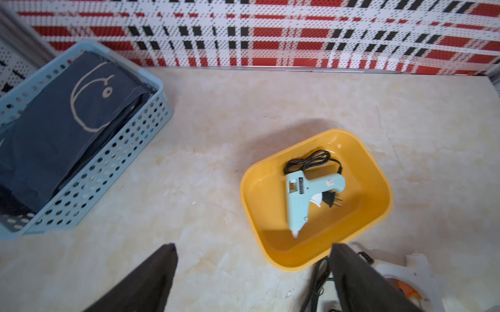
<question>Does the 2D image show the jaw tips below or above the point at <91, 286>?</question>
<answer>Above.</answer>
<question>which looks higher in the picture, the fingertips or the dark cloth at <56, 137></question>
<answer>The dark cloth at <56, 137>.</answer>
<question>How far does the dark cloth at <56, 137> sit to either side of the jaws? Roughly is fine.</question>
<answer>Left 32 cm.</answer>
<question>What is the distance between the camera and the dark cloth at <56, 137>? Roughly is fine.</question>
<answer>28 cm.</answer>
